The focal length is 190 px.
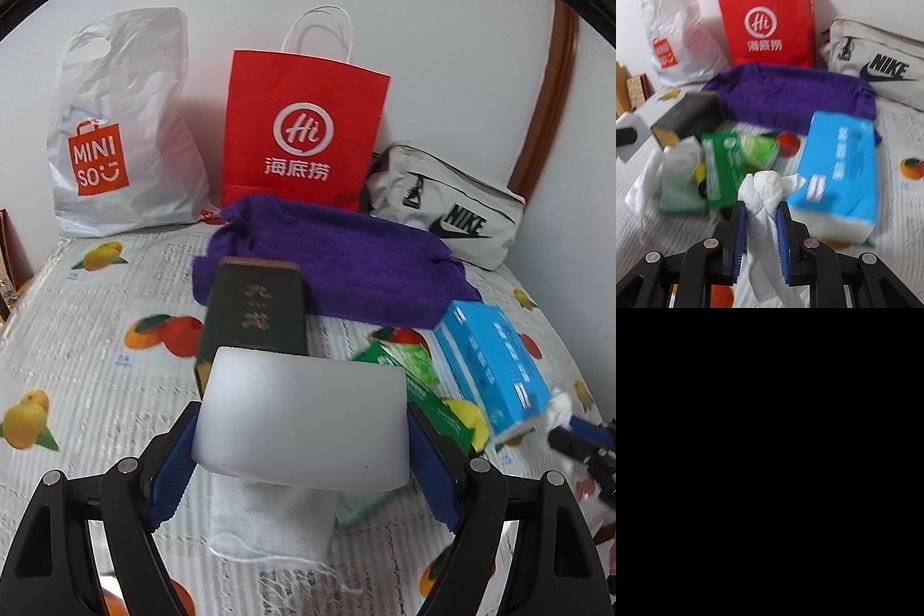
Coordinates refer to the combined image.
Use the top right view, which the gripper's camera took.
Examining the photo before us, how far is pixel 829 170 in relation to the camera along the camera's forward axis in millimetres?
184

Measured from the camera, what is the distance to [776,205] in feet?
0.37

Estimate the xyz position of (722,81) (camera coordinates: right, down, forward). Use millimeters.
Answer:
(-115, -178, 432)

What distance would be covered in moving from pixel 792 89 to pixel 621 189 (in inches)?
16.35

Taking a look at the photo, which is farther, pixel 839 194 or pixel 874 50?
pixel 874 50

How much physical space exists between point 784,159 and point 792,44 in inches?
12.30

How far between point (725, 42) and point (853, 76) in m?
0.42

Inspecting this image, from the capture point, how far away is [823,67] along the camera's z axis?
1.698 feet

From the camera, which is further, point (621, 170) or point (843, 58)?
point (843, 58)

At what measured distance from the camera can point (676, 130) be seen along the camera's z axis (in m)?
0.26

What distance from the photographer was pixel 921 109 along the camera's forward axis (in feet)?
1.12

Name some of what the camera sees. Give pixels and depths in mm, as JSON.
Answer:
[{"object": "green packet", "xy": [723, 173], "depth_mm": 221}, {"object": "white tissue wad", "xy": [768, 192], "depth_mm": 116}, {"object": "blue tissue box", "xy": [838, 173], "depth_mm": 179}]

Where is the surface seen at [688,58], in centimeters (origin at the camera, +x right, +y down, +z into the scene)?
(-22.1, -26.7, 44.4)

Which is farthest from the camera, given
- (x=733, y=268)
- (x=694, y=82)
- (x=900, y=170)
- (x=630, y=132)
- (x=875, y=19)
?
(x=694, y=82)

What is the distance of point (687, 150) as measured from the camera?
0.25 meters

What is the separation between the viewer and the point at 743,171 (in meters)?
0.23

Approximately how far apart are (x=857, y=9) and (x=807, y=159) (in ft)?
1.68

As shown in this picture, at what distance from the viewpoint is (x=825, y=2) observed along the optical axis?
0.41 meters
